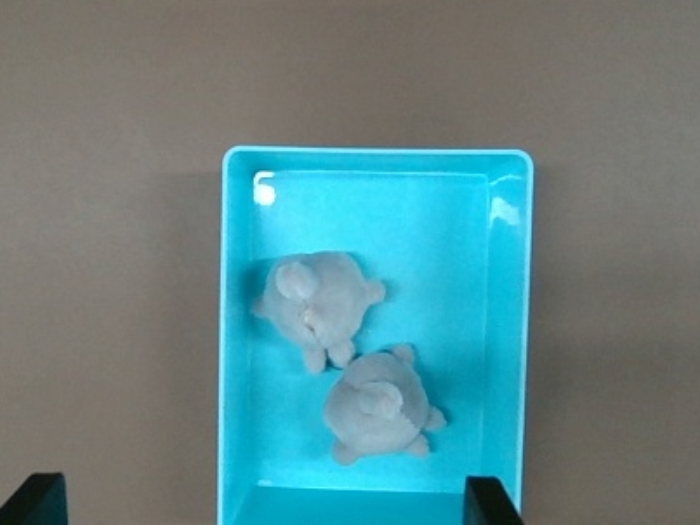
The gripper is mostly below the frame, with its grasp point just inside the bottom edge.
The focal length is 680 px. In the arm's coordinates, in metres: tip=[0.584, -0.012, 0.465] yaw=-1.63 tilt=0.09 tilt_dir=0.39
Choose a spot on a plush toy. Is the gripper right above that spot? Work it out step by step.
Plush toy: at (315, 298)
Where the gripper would land: (315, 332)
Error right in the picture ~ 0.000 m
Error up in the picture ~ 0.030 m
Picture right, in the arm's axes = (cos(yaw), sin(yaw)) = (cos(-1.63), sin(-1.63)) = (-0.059, -0.998)
Picture up, in the arm's axes = (-sin(yaw), cos(yaw)) = (0.998, -0.059)
Move = error right * picture right + error up * picture up = 0.000 * (-0.059, -0.998) + 0.030 * (0.998, -0.059) = (0.030, -0.002) m
Target = tip + move = (0.584, -0.012) + (0.030, -0.002) = (0.614, -0.014) m
Length of the move = sqrt(0.030**2 + (-0.002)**2) = 0.030 m
Lined up (within 0.02 m)? 0.030 >= 0.02, so no
